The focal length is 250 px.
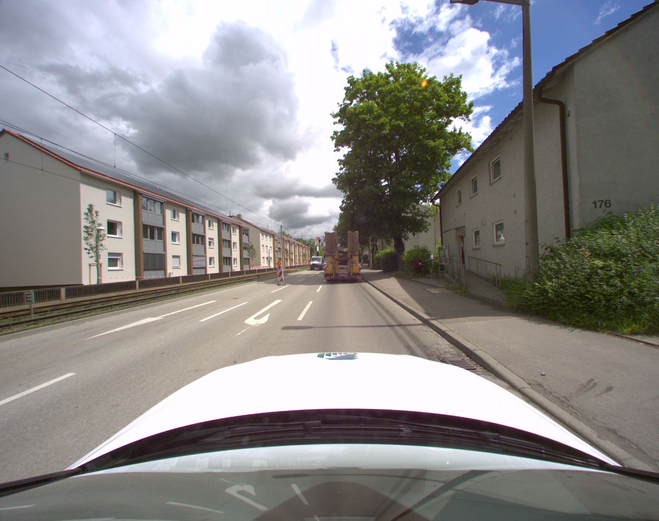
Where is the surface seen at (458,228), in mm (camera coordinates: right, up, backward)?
(7782, 1891, -15501)

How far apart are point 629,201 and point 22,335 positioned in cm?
1462

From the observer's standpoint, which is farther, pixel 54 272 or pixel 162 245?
pixel 162 245

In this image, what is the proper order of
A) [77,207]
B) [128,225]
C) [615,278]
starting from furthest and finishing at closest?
[128,225]
[77,207]
[615,278]

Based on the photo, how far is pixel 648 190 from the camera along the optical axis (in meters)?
6.16

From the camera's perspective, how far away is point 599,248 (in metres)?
5.12

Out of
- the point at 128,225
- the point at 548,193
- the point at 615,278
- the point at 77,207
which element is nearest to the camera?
the point at 615,278

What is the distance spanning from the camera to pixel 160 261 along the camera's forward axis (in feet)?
81.7

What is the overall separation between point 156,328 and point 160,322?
23.9 inches

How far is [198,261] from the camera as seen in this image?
1204 inches

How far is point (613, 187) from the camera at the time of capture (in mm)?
6298

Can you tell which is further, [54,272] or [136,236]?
[136,236]

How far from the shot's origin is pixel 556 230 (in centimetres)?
727

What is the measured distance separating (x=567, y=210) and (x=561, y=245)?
155 centimetres

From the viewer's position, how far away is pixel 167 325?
6.23m

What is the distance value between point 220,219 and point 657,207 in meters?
39.4

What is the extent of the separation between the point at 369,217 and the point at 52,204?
23.8 meters

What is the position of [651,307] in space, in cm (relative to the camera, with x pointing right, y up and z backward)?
(528, -79, -411)

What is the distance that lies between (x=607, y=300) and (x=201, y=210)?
123 ft

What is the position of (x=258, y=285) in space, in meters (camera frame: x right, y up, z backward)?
(-5.05, -1.75, -16.52)

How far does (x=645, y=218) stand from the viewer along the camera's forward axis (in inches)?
199

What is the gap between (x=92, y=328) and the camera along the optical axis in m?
6.05

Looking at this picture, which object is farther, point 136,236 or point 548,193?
point 136,236
